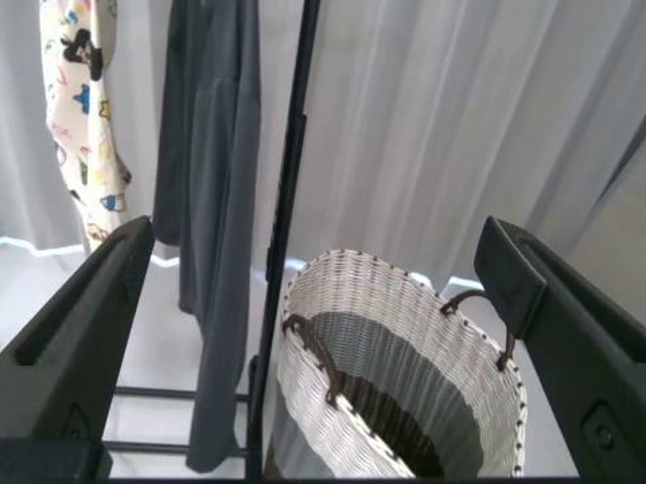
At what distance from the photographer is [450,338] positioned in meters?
0.804

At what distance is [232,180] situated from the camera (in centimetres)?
43.4

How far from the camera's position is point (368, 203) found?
143.3cm

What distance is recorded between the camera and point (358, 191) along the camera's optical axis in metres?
1.406

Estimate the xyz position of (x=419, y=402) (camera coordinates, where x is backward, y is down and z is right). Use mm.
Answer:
(-894, 326, 194)

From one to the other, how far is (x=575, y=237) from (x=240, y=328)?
4.231 ft

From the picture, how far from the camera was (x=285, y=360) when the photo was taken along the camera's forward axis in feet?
2.175

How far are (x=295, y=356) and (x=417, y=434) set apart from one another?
41.7 cm

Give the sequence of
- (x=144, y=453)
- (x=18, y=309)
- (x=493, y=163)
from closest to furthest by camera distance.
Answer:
(x=144, y=453) → (x=18, y=309) → (x=493, y=163)

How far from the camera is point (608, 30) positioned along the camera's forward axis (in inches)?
47.94

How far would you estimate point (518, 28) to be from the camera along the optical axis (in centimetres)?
117.4

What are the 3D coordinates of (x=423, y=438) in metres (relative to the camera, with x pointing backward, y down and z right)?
(-0.883, 0.396, 0.200)

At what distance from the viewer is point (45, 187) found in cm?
127.8

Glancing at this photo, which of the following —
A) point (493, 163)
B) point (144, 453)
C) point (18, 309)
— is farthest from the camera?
point (493, 163)

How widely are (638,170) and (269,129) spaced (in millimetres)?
1033

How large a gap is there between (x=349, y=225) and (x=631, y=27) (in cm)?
94.1

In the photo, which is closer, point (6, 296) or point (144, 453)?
point (144, 453)

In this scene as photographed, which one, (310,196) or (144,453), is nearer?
(144,453)

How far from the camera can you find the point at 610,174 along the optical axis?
1.473m

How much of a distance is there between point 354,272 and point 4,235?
3.996 ft

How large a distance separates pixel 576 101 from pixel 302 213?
0.875m

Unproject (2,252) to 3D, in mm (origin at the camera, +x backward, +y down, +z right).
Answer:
(-1297, 33, -1034)

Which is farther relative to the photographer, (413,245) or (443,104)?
(413,245)
